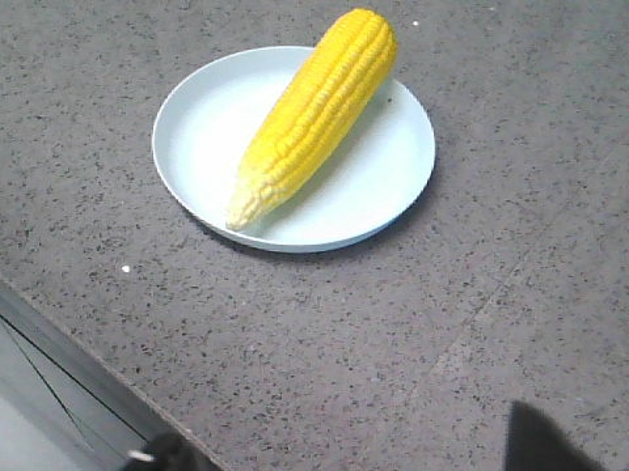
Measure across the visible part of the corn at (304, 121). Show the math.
Real size: about 4.5 cm
Edges: (277, 103), (337, 144)
Size in the image = sqrt((337 - 277)^2 + (144 - 103)^2) = 73 px
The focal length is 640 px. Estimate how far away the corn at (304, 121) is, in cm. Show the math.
Distance from the camera = focal length * real size / size in the image = 640 * 4.5 / 73 = 39.5 cm
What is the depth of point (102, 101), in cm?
45.8
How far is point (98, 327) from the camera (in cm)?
35.7
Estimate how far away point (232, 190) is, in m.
0.384
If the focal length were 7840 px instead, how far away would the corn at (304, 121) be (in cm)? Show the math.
Distance from the camera = focal length * real size / size in the image = 7840 * 4.5 / 73 = 483.3 cm
